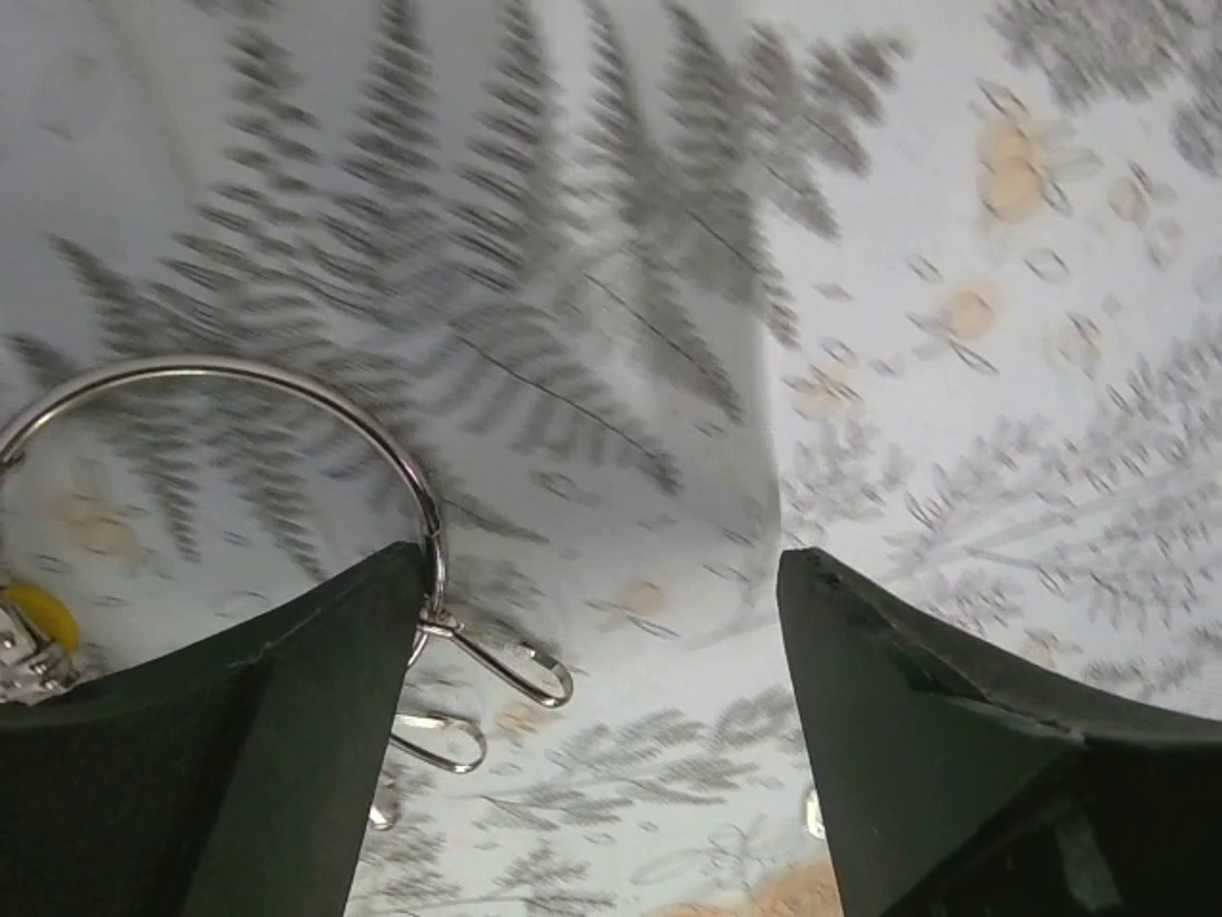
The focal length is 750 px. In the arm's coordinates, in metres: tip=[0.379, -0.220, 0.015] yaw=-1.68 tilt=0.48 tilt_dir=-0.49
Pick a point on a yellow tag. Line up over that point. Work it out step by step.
Yellow tag: at (41, 606)
Spot straight below the gripper: (591, 544)
Error right in the image ≈ -0.107 m
Error up in the image ≈ -0.005 m
Image right, in the arm's axes = (cos(yaw), sin(yaw)) = (cos(-1.68), sin(-1.68)) = (-0.109, -0.994)
Image up, in the arm's axes = (-sin(yaw), cos(yaw)) = (0.994, -0.109)
Move = error right · image right + error up · image up = -0.107 · (-0.109, -0.994) + (-0.005) · (0.994, -0.109) = (0.007, 0.107) m
New position = tip + move = (0.379, -0.220) + (0.007, 0.107) = (0.386, -0.113) m
Length of the move = √(0.007² + 0.107²) = 0.107 m
Lined up already (within 0.02 m)? 0.107 ≥ 0.02, so no
